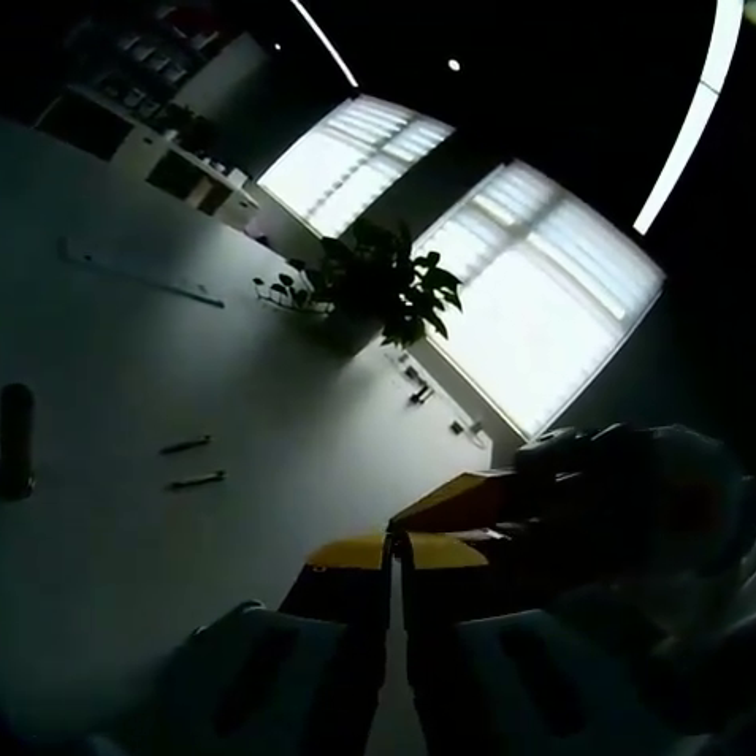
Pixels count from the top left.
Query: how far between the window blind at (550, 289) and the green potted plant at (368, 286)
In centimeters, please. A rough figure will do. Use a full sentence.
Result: distance from the window blind at (550, 289) to the green potted plant at (368, 286) is roughly 205 centimetres
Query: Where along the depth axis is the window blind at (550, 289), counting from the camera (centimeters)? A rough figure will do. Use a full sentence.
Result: The z-distance from the camera to the window blind at (550, 289) is 231 centimetres.
